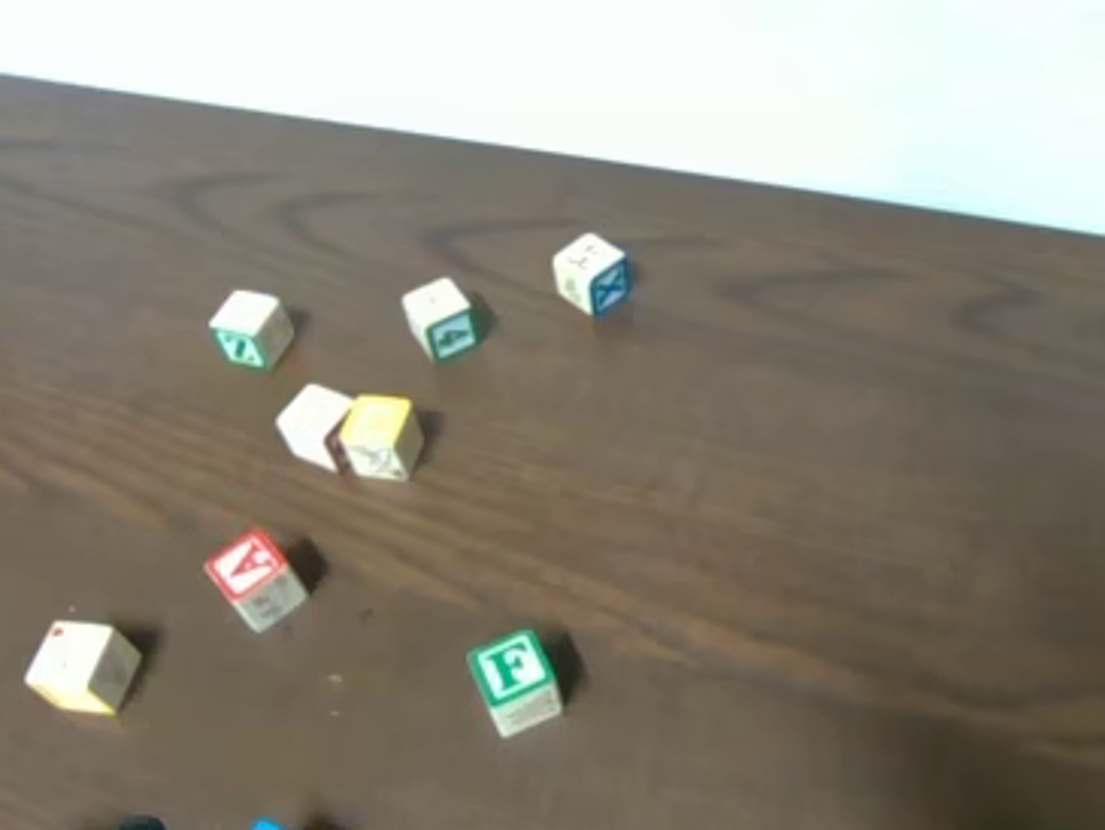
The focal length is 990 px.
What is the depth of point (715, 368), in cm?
54.4
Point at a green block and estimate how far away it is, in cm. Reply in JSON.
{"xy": [513, 667], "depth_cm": 41.5}
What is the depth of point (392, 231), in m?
0.626
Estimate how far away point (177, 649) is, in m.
0.463
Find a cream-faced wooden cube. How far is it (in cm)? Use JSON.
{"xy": [83, 670], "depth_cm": 42.6}
